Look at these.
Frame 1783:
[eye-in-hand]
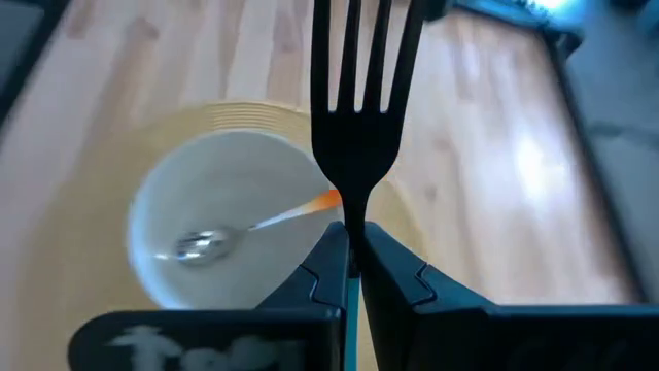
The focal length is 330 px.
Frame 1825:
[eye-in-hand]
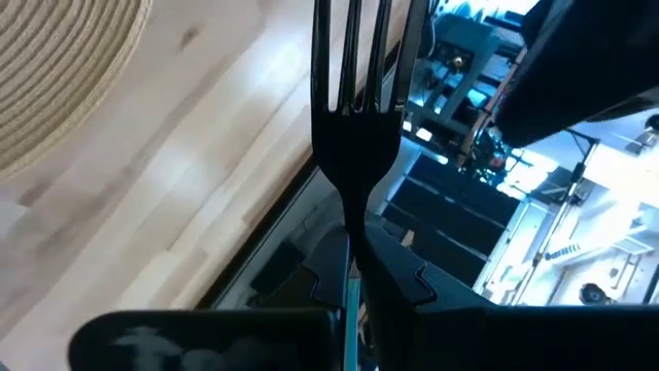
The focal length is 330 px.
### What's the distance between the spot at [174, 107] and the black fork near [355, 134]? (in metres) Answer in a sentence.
Taking depth into account, the spot at [174, 107] and the black fork near [355, 134] are 0.217 m apart.

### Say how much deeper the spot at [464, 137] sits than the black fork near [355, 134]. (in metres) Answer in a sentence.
Relative to the camera, the spot at [464, 137] is deeper than the black fork near [355, 134] by 3.086 m.

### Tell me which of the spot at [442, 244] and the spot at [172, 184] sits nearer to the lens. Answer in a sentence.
Looking at the spot at [442, 244] and the spot at [172, 184], what sits nearer the lens is the spot at [172, 184].

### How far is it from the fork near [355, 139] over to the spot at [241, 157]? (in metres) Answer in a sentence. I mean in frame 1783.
The distance from the fork near [355, 139] to the spot at [241, 157] is 0.237 m.

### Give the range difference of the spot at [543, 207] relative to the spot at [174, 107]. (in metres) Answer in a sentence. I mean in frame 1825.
With the spot at [174, 107] set to zero depth, the spot at [543, 207] sits at 3.484 m.

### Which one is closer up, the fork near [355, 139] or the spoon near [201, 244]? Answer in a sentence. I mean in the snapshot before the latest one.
Between the fork near [355, 139] and the spoon near [201, 244], the one that comes first in depth is the fork.

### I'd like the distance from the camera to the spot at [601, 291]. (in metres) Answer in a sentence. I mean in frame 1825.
The picture puts the spot at [601, 291] at a depth of 3.330 m.

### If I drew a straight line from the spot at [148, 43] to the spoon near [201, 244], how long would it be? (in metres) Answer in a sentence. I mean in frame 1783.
The spot at [148, 43] and the spoon near [201, 244] are 0.248 m apart.

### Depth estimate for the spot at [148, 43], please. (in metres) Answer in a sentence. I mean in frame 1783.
The picture puts the spot at [148, 43] at a depth of 0.385 m.

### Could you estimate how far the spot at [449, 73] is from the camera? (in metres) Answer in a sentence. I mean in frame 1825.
From where the picture was taken, the spot at [449, 73] is about 3.383 m away.

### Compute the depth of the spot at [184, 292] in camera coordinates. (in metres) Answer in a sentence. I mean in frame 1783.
Looking through the camera, the spot at [184, 292] is about 0.278 m away.

